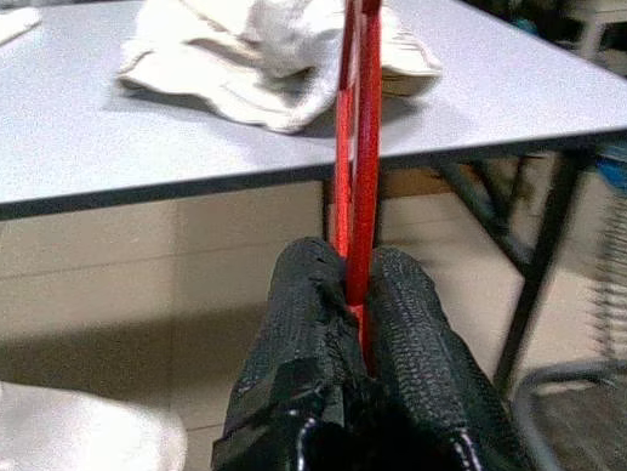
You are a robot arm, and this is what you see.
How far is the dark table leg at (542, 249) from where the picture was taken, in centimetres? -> 56.8 cm.
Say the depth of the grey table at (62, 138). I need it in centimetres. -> 43.1 cm.
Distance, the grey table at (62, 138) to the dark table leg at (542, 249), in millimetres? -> 516 mm.
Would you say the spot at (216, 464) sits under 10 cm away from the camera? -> Yes.
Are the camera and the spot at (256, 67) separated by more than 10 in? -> Yes.
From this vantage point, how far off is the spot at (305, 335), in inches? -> 2.5 in.
